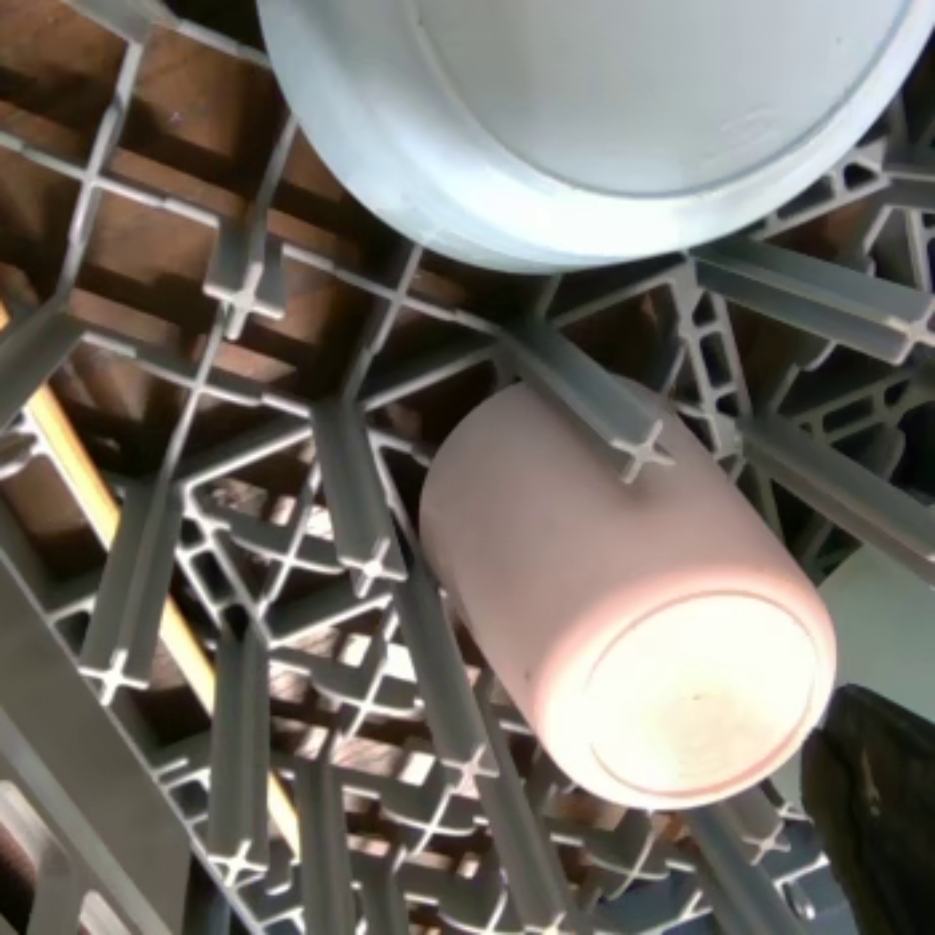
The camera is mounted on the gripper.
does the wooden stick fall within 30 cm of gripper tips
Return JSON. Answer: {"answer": true}
